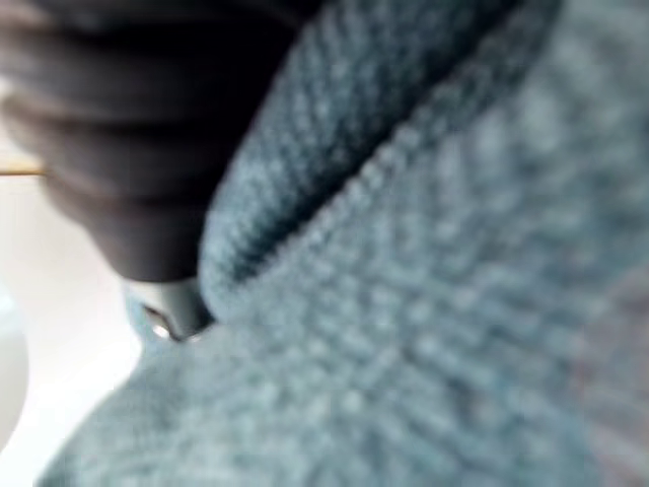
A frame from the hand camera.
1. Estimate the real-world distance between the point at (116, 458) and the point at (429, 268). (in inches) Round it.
Roughly 4 inches
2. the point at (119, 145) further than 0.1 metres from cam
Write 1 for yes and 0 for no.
0
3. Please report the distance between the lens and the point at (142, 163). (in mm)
Roughly 74 millimetres
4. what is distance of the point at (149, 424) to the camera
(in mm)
Roughly 72 millimetres
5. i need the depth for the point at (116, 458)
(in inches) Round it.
Roughly 3 inches
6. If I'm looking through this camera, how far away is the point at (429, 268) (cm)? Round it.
Roughly 4 centimetres
